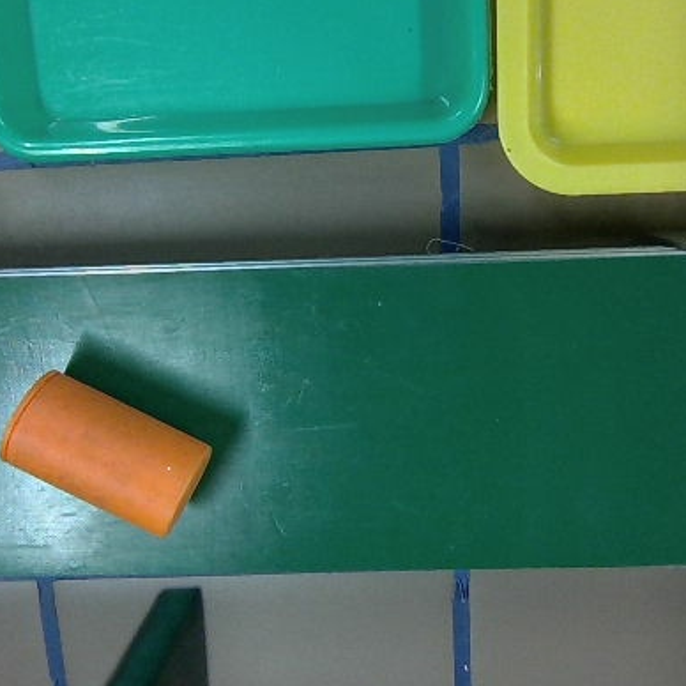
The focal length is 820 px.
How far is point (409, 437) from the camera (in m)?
0.39
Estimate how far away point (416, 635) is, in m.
0.48
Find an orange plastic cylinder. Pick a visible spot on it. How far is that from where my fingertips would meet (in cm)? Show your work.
Where the fingertips would meet: at (449, 602), depth ≈ 16.0 cm
Orange plastic cylinder: at (73, 437), depth ≈ 36.2 cm
Forward = object depth - fingertip depth = 36.2 - 16.0 = 20.2 cm
Right of the fingertips ≈ -15.1 cm
Down from the fingertips ≈ 0.0 cm
Straight-line distance = √(forward² + right² + down²) = √(20.2² + (-15.1)² + 0.0²) = 25.2 cm
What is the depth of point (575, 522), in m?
0.39
